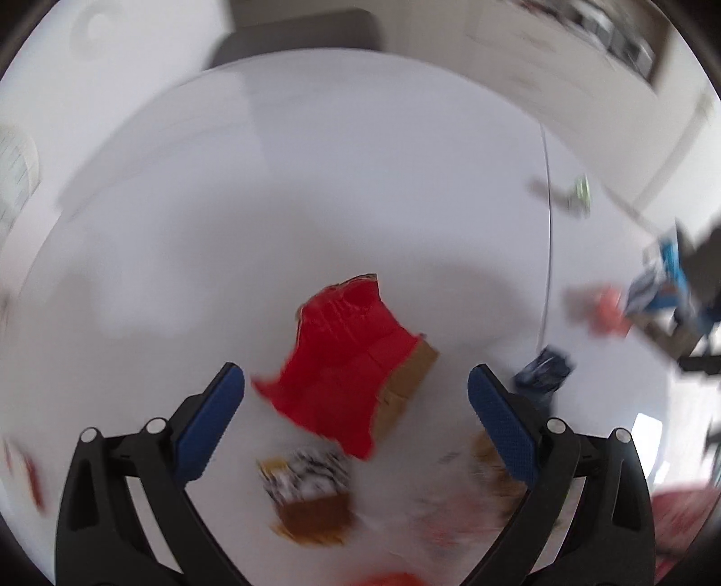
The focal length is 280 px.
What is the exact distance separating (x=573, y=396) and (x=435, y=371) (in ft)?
0.386

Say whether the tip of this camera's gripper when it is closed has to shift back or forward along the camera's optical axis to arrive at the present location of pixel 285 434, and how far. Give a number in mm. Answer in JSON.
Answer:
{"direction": "forward", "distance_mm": 21}

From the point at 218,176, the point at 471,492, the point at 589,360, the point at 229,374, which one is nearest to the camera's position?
the point at 229,374

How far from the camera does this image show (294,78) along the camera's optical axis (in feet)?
1.172

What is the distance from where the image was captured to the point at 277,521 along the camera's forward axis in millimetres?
125

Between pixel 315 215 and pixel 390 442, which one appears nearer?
pixel 390 442

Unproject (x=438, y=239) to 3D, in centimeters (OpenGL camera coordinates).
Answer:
(6.4, 4.2, -20.8)

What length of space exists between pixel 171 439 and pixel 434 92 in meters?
0.467

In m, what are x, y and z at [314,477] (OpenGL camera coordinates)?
(-0.024, -0.105, -0.132)

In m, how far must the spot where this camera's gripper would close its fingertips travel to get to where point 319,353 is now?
0.019

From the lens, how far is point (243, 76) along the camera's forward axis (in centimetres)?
39.0

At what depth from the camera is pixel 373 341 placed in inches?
5.54

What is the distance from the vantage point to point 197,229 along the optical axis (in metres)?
0.220

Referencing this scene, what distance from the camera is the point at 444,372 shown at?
166 millimetres

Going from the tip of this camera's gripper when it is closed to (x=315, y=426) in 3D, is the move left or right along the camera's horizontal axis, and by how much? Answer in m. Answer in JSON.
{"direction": "left", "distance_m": 0.022}

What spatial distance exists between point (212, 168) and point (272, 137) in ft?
0.251

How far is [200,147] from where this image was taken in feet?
0.915

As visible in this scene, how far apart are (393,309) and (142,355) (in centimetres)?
20.1

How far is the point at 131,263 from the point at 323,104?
30.1 centimetres

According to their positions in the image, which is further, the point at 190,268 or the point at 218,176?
the point at 218,176

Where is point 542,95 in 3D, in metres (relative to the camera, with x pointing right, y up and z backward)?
(1.113, 1.180, -1.055)

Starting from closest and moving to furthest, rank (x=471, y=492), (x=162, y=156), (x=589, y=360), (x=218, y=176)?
(x=471, y=492)
(x=589, y=360)
(x=218, y=176)
(x=162, y=156)

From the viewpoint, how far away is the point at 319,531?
11.2 cm

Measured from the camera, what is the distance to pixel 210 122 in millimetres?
308

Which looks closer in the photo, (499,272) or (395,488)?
(395,488)

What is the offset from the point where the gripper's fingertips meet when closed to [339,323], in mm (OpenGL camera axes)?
(-8, 20, -10)

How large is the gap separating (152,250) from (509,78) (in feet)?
6.149
